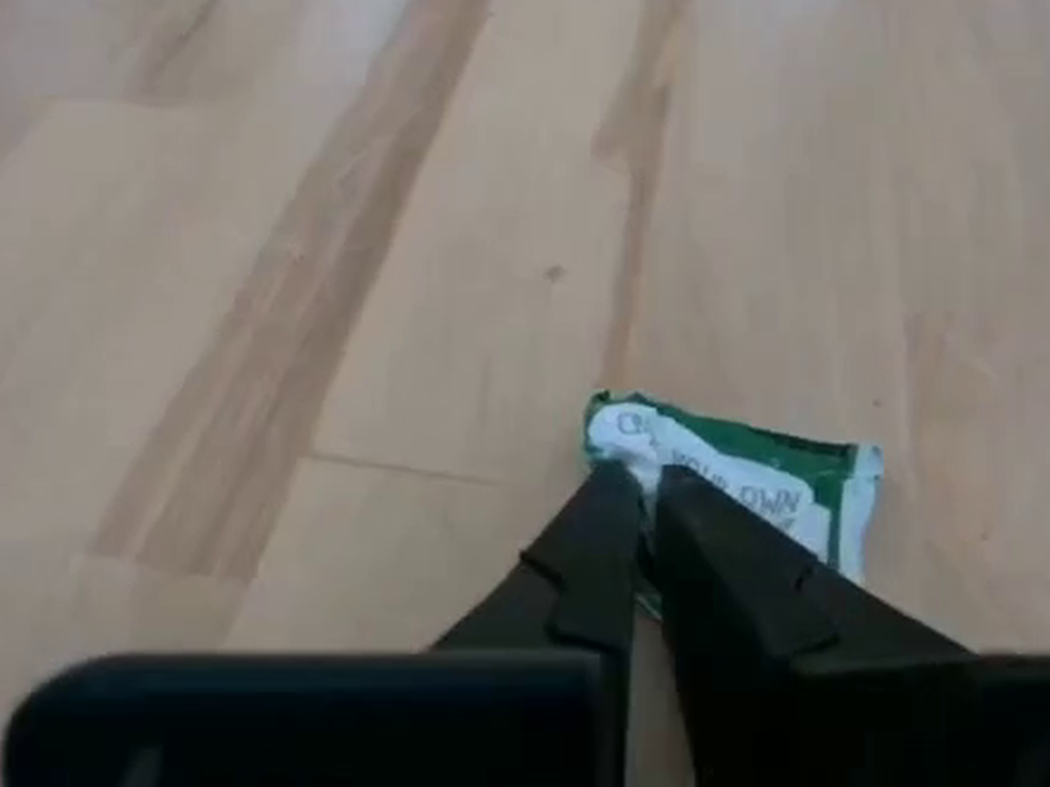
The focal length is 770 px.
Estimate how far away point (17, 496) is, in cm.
12.2
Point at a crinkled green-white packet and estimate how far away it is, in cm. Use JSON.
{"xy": [802, 480], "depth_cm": 11.1}
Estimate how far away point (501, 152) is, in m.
0.16
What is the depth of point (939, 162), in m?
0.16
